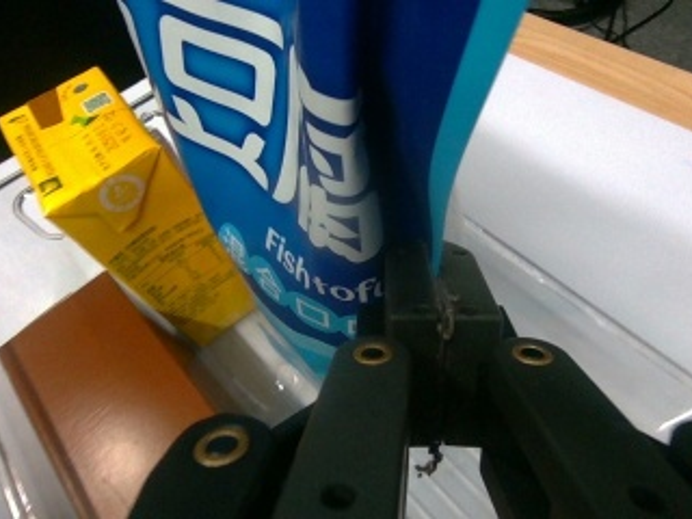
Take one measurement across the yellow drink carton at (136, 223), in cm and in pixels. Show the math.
Physical size ≈ 12.2 cm
Opposite edges: (42, 95), (217, 334)
Size in pixels = √((217 − 42)² + (334 − 95)²) = 296 px
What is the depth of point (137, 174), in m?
0.154
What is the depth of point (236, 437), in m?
0.060
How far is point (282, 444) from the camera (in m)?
0.061
